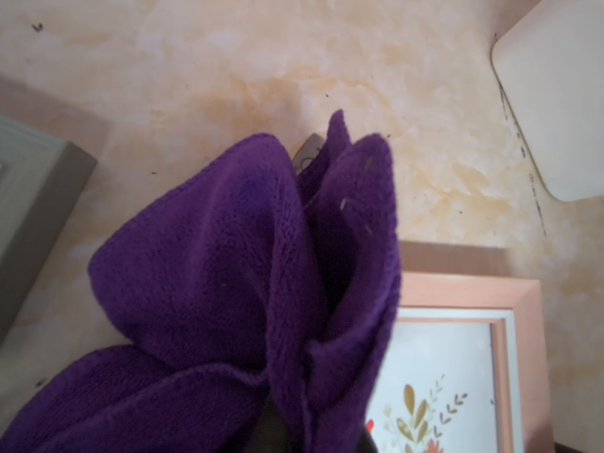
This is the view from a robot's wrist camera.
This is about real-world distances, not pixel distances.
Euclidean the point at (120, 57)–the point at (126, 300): 0.107 meters
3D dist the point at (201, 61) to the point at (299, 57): 0.053 meters
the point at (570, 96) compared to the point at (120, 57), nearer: the point at (120, 57)
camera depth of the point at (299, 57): 0.143 meters
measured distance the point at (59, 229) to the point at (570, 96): 0.286 meters
